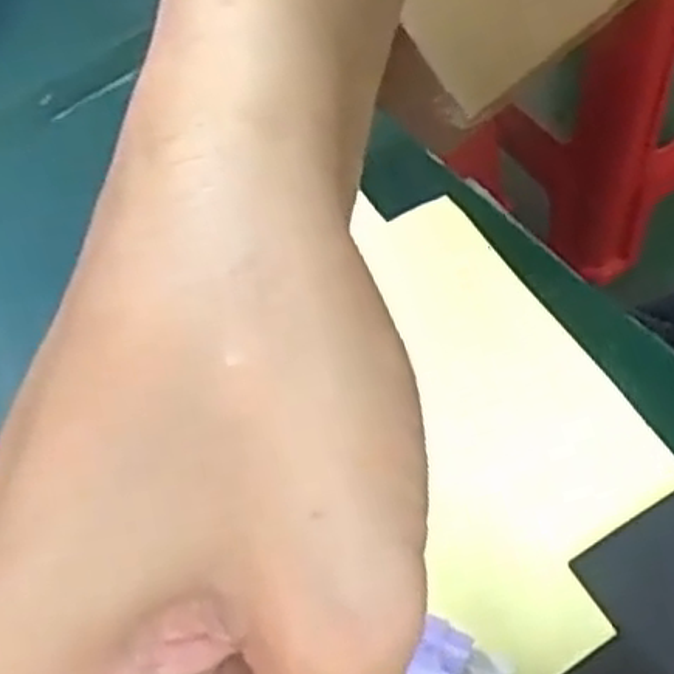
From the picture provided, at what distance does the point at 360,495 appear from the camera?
0.148 metres

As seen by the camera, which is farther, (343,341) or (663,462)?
(663,462)

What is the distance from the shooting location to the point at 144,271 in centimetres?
14.8

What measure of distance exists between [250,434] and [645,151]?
1.133m

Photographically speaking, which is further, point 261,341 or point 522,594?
point 522,594

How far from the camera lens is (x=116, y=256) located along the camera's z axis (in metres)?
0.154

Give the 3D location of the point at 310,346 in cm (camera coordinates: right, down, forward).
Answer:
(-0.4, 0.1, 14.5)

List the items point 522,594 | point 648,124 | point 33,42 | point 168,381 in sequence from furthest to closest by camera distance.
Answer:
point 648,124 → point 33,42 → point 522,594 → point 168,381

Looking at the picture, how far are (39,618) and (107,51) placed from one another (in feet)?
1.207

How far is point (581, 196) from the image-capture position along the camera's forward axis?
47.36 inches

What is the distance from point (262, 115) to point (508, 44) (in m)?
0.345

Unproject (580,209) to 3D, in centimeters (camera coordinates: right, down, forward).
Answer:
(30.4, -15.8, 121.6)

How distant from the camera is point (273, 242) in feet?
0.481

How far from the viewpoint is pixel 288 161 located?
15.1cm

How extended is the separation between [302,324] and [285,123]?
0.032 metres

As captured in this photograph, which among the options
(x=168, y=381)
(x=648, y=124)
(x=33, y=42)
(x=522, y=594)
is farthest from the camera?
(x=648, y=124)

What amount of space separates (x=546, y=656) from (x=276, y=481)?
0.190 meters

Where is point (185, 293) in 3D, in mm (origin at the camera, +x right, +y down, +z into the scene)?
(-22, -6, 145)

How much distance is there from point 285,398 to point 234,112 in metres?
0.044

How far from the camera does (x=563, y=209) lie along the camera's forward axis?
120.8 cm

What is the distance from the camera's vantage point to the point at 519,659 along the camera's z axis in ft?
1.002

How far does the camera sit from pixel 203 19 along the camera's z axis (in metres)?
0.165

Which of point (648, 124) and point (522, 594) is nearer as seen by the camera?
point (522, 594)
